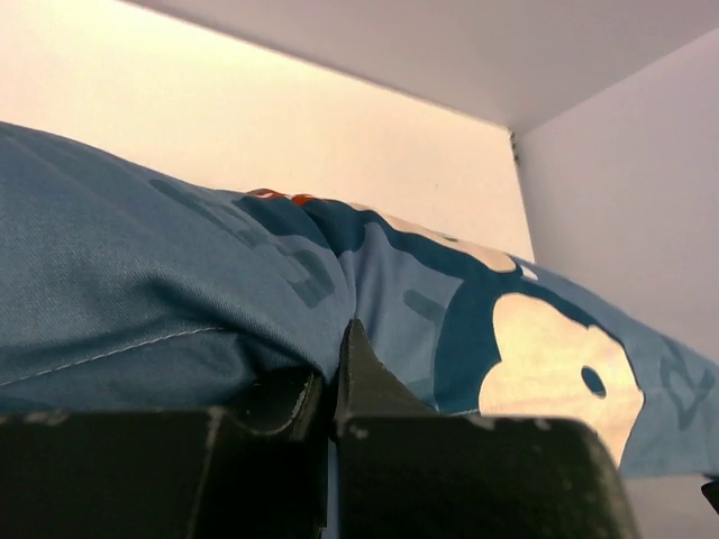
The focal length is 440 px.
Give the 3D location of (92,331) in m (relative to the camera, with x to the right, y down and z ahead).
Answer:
(-0.057, 0.012, 0.094)

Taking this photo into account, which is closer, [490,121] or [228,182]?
[228,182]

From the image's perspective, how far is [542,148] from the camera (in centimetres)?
97.7

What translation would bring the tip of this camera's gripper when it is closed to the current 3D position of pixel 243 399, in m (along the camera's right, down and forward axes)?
(-0.016, 0.006, -0.068)

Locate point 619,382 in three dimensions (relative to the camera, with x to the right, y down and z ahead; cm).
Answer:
(13.9, 5.7, 23.2)

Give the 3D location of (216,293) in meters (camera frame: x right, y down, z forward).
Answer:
(-0.033, 0.004, 0.104)

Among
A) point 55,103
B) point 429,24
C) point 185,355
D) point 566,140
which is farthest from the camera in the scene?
point 566,140

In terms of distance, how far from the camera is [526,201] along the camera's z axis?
1.009 meters

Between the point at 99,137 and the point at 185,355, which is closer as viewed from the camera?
the point at 185,355

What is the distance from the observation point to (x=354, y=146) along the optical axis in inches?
27.97

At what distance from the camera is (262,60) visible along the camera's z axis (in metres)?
0.648

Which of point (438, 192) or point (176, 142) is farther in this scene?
point (438, 192)

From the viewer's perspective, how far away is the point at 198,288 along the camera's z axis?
0.336ft

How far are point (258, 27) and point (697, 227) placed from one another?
2.536 feet

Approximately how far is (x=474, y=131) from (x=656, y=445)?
0.771 meters

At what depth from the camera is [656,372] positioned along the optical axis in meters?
0.255

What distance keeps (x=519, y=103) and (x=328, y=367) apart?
3.042 feet

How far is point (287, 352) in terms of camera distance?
10.7 centimetres

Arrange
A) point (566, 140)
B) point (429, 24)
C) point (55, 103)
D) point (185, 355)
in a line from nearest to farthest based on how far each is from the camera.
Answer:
1. point (185, 355)
2. point (55, 103)
3. point (429, 24)
4. point (566, 140)

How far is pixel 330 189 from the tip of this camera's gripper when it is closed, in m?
0.536

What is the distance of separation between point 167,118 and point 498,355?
51.8 centimetres

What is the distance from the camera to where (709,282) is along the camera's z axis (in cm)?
72.4

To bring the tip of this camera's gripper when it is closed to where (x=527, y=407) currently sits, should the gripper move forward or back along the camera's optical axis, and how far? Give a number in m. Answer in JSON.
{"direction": "forward", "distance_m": 0.039}

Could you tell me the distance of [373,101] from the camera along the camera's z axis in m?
0.758

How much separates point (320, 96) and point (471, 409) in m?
0.630

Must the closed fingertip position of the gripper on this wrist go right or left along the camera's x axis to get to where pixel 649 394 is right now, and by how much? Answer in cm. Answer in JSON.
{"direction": "right", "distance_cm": 16.8}

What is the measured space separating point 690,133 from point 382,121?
52.7 centimetres
